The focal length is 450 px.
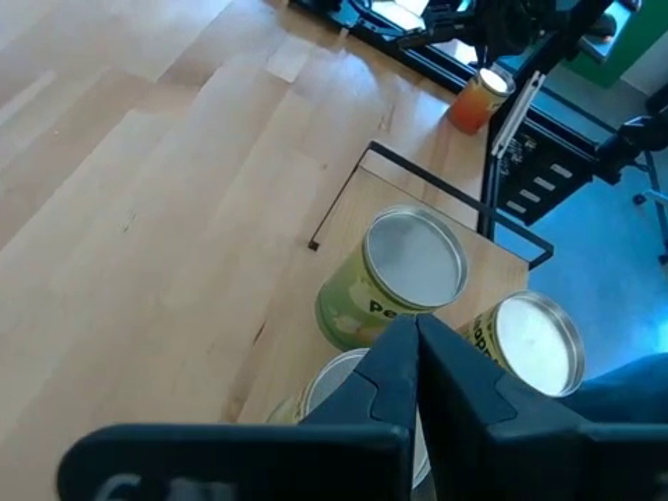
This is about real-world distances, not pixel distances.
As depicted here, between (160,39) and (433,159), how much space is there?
0.418 meters

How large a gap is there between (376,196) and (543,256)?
17.5 centimetres

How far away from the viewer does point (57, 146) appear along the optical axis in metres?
0.489

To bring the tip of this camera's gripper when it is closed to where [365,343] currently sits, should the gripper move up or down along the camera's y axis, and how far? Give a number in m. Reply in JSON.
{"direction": "down", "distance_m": 0.043}

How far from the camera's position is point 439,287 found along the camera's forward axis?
265mm

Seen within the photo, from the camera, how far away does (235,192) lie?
21.22 inches

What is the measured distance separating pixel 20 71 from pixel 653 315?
7.709ft

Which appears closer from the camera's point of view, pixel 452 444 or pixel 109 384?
pixel 452 444

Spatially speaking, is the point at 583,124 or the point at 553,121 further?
the point at 583,124

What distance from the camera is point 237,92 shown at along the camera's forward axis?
2.027 ft

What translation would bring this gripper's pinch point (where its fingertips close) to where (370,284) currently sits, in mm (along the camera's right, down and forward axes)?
(3, -1, 150)

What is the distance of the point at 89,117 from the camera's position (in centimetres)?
51.9

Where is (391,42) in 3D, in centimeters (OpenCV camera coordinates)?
(10.1, -35.9, 77.4)

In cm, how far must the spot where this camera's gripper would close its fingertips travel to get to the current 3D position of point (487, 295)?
31.9

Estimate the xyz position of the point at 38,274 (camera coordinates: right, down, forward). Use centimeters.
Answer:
(-26.4, 2.2, 42.1)

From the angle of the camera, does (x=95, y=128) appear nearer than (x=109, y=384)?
No

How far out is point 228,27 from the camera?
67.5 centimetres

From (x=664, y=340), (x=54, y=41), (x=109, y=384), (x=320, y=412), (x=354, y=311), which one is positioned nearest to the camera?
(x=320, y=412)

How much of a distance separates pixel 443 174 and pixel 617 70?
2981 millimetres

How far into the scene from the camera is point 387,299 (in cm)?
25.6

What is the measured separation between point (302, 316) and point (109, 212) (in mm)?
224

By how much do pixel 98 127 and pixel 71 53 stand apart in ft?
0.376

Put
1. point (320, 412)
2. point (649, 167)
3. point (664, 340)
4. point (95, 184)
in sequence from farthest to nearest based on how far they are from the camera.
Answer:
point (649, 167)
point (664, 340)
point (95, 184)
point (320, 412)

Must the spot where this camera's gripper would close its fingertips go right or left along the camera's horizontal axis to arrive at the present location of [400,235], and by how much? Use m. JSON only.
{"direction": "right", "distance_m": 0.022}

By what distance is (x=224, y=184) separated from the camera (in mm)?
539

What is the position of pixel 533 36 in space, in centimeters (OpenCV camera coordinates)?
(28.1, -30.1, 61.3)

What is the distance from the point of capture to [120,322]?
1.397 ft
